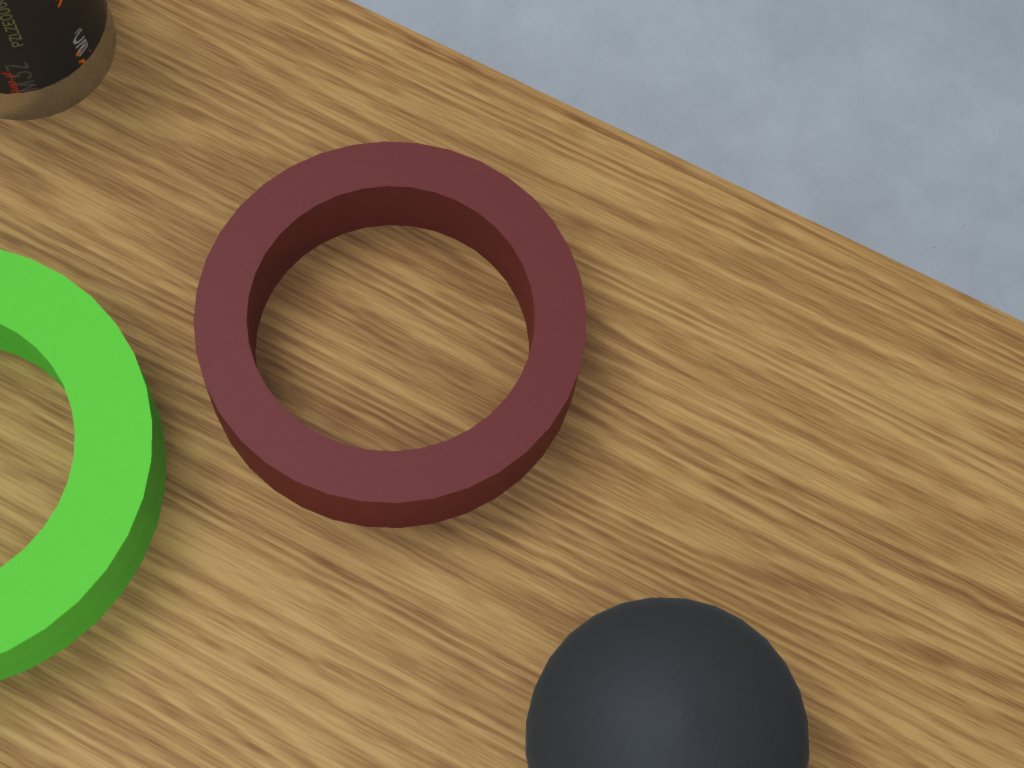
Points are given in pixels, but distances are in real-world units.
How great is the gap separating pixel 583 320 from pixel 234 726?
0.14 m

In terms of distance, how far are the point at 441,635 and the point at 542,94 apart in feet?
0.54

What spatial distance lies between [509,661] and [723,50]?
52.0 centimetres

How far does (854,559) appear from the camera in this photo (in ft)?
1.41

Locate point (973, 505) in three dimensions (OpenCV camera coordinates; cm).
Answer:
(12.6, 3.3, 43.5)

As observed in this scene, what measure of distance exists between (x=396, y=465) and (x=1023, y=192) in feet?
1.76

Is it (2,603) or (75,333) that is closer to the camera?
(2,603)

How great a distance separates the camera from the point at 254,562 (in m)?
0.42

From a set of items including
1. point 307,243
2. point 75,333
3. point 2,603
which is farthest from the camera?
point 307,243

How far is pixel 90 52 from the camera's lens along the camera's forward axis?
452 millimetres

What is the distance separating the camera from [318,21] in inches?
18.83

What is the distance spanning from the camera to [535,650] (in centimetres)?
41.5

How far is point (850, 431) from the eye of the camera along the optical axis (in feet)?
1.45

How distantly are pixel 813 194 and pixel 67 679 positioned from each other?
0.53 meters

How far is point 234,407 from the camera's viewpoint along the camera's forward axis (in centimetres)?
40.9

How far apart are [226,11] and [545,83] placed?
381 mm

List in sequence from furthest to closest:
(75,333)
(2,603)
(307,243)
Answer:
1. (307,243)
2. (75,333)
3. (2,603)

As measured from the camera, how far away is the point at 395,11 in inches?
33.54

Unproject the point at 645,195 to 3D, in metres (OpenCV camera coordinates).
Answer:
(0.039, -0.055, 0.463)

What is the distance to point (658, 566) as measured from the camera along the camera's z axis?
0.42 metres

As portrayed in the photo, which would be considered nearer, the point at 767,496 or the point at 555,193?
the point at 767,496

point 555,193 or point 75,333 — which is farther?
point 555,193

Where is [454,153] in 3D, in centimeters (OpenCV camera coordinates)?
(-1.6, -6.3, 43.8)
